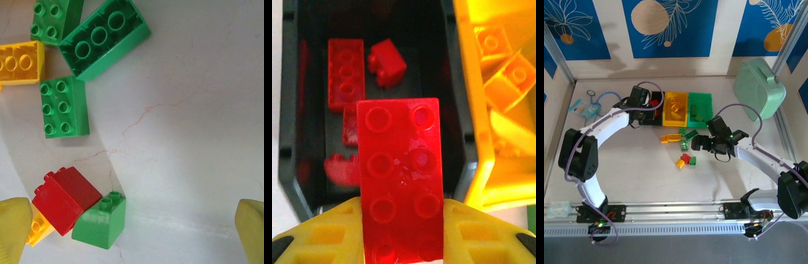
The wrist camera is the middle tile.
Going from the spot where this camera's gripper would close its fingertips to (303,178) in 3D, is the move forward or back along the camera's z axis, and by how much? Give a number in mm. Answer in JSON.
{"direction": "forward", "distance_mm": 39}

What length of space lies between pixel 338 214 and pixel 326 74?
0.164 metres

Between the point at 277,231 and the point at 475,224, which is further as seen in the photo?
the point at 277,231

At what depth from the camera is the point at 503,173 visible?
218mm

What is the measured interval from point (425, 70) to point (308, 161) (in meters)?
0.131

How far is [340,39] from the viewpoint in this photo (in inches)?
7.78

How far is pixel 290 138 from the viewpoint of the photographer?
0.406 feet

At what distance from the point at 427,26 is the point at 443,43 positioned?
0.045 metres

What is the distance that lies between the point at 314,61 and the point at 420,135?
0.456 ft

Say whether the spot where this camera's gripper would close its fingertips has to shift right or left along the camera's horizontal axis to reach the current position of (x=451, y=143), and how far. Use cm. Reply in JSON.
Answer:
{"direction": "right", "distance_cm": 3.4}

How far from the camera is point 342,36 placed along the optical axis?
0.199m

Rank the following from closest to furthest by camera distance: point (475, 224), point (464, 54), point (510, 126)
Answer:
point (475, 224) < point (464, 54) < point (510, 126)

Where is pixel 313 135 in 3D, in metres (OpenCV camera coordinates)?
(-0.068, 0.003, 0.160)

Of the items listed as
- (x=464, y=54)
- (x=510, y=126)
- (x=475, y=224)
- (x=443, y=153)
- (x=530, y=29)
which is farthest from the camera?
(x=530, y=29)

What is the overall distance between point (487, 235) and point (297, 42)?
148 mm

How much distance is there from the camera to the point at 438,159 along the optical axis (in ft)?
0.266

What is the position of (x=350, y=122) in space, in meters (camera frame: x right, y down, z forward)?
(-0.045, -0.008, 0.185)

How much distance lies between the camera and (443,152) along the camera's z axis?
0.564ft

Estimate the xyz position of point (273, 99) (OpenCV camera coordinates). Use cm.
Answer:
(-12.3, -3.0, 20.2)

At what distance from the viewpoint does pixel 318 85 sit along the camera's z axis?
0.613ft

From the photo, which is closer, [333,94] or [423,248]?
[423,248]

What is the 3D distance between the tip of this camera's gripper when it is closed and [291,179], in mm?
69

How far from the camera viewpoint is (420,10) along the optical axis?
0.179 meters

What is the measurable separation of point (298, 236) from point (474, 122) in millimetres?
117

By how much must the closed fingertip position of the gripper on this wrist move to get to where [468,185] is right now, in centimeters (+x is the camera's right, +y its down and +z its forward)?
(4.4, 0.2, 5.7)

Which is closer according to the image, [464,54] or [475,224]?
[475,224]

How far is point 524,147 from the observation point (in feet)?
0.637
